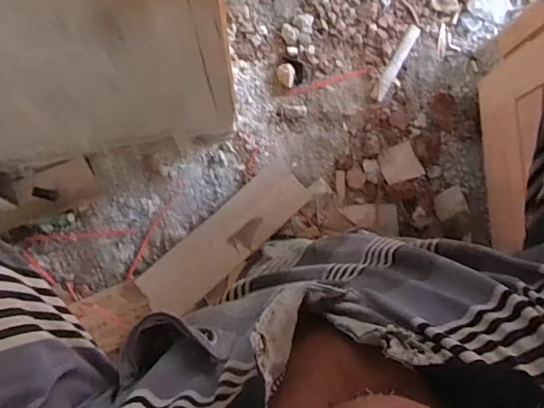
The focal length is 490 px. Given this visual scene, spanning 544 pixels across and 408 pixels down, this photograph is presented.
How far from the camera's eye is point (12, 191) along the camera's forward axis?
1.385m

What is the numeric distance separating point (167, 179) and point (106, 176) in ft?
0.544

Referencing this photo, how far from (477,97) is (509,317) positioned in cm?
142.3

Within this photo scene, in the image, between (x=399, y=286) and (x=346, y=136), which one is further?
(x=346, y=136)

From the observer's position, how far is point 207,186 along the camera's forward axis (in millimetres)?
1421

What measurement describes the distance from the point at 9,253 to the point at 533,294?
293mm

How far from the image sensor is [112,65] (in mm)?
859

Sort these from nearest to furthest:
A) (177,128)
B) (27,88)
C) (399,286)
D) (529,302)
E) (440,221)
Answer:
(529,302) → (399,286) → (27,88) → (177,128) → (440,221)

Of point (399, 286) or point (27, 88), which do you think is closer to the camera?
point (399, 286)

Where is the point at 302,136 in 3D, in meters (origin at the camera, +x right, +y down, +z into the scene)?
(0.091, -0.205, 1.478)

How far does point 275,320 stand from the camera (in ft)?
0.901

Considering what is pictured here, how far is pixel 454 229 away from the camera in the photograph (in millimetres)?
1527

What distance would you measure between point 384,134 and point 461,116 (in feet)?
0.848

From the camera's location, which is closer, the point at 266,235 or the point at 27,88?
the point at 27,88

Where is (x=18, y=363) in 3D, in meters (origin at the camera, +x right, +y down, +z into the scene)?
(-0.129, 0.081, 0.255)

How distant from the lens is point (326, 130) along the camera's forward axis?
1491mm

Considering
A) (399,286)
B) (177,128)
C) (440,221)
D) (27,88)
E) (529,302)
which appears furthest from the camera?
(440,221)

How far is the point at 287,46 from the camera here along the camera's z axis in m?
1.486

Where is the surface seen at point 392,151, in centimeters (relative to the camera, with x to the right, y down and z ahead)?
(36.9, -16.0, 149.1)

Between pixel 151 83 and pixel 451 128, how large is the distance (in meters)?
0.954

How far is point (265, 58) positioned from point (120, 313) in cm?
83.2

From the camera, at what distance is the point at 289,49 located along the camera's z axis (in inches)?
58.53

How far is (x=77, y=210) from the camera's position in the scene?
1407 mm
